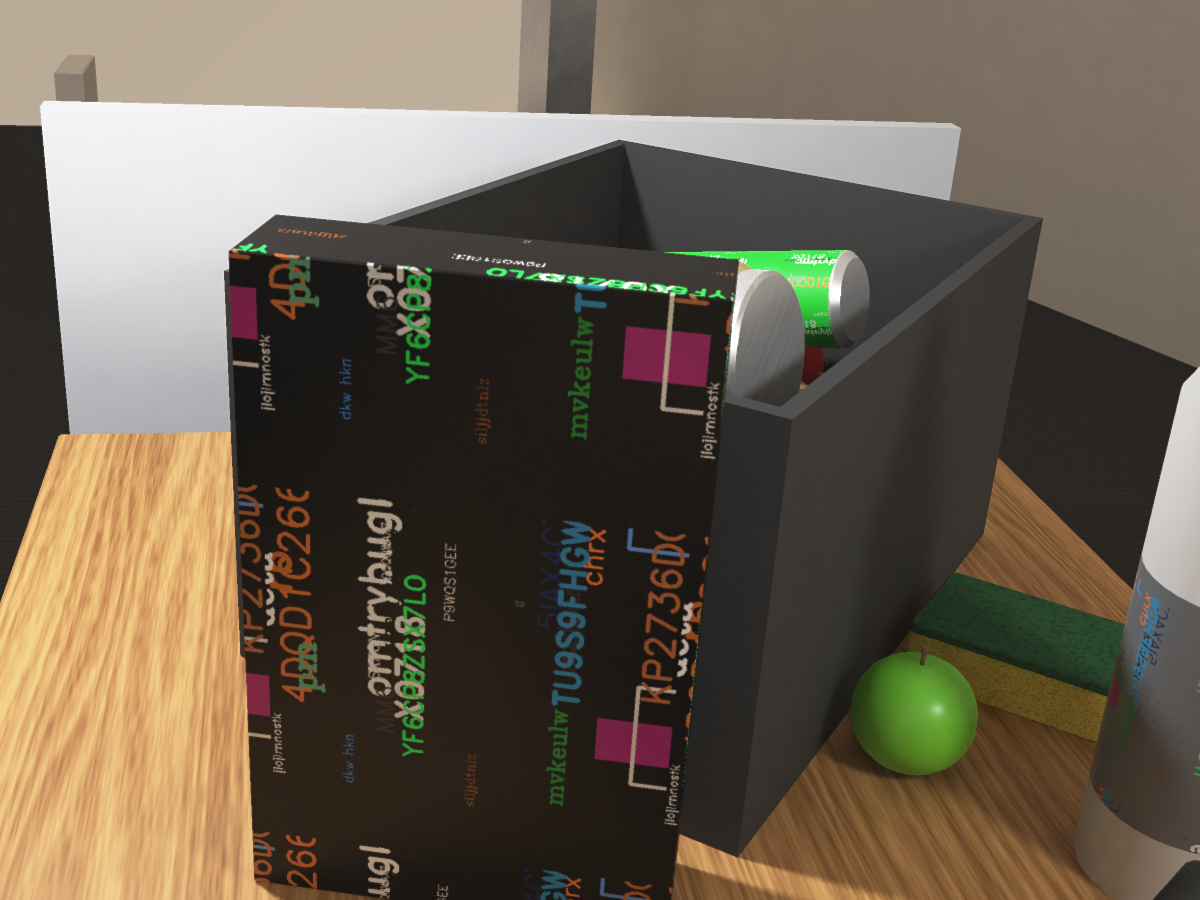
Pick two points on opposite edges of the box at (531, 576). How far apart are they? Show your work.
Actual size ≈ 18.2 cm
Endpoints: (241, 548), (704, 593)
Size in the image = √((704 - 241)² + (593 - 548)²) = 465 px
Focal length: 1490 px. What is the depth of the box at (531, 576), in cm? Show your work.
Depth = focal length × actual size / size in the image = 1490 × 18.2 / 465 = 58.3 cm
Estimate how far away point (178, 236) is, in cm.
113.0
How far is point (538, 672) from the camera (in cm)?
58.9
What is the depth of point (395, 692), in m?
0.602
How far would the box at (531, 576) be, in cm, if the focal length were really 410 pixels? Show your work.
Depth = focal length × actual size / size in the image = 410 × 18.2 / 465 = 16.0 cm
